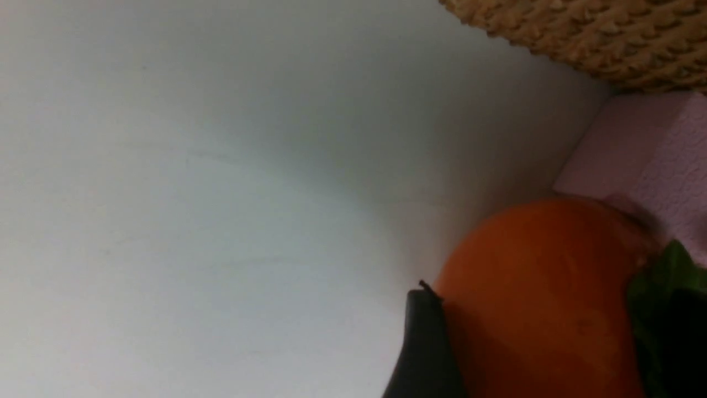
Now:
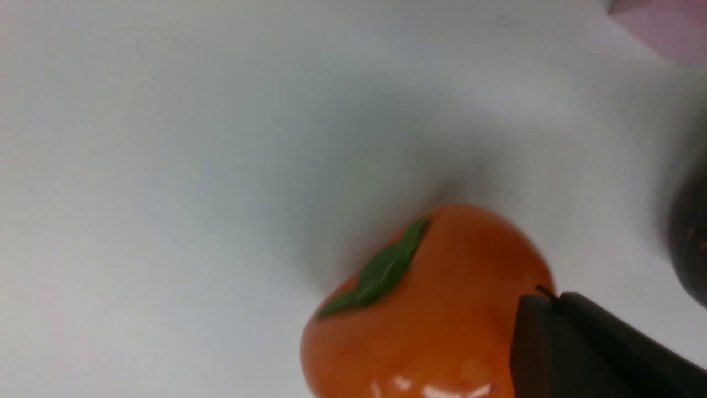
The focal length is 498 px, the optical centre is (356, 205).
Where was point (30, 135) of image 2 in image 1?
out of view
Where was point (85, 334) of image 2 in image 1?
out of view
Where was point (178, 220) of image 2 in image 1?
out of view
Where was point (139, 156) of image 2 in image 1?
out of view
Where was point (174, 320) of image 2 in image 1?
out of view
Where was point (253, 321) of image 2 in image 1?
out of view
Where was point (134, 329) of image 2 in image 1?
out of view
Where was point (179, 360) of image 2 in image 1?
out of view
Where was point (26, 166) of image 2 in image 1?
out of view
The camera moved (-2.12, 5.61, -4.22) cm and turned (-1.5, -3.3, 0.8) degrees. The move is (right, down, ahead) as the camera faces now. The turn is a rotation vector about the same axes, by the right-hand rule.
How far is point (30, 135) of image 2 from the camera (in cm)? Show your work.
Match in image 1: out of view, so can't triangulate
Depth by eye: about 18.5 cm
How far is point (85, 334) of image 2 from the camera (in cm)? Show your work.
Match in image 1: out of view, so can't triangulate
Depth by eye: about 20.3 cm
